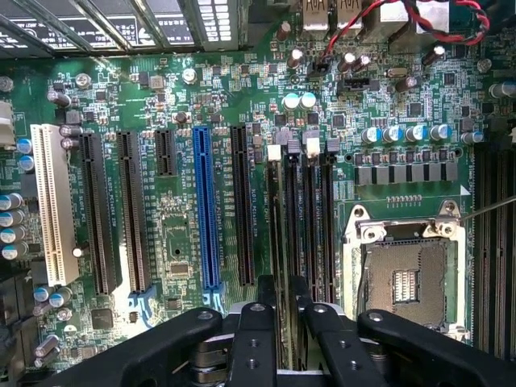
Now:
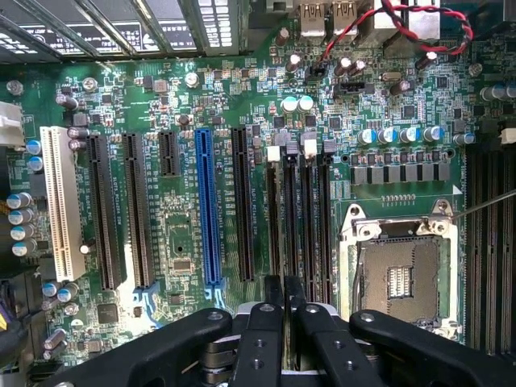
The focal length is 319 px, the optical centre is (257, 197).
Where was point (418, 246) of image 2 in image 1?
[424, 249]
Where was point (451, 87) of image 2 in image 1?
[458, 84]
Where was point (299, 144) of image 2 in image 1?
[301, 143]
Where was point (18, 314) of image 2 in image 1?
[7, 320]
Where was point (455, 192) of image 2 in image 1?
[462, 192]
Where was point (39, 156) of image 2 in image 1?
[30, 155]
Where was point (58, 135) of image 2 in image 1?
[49, 133]
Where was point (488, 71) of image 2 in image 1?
[497, 67]
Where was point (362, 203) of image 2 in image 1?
[366, 204]
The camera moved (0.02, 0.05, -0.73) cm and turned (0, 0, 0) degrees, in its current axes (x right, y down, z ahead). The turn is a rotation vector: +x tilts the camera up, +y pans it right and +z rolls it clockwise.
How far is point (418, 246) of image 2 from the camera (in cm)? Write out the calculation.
In image 1: (424, 249)
Lens distortion: small
With the camera's turn undone = (424, 249) rotated by (0, 0, 0) degrees = (424, 249)
Shift in x = 424 - 418 = 6 px, too small to triangulate
Depth ≈ 19.8 cm
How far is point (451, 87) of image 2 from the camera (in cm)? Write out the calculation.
In image 1: (458, 84)
Lens distortion: small
With the camera's turn undone = (458, 84) rotated by (0, 0, 0) degrees = (458, 84)
Shift in x = 458 - 451 = 7 px, too small to triangulate
Depth ≈ 19.2 cm
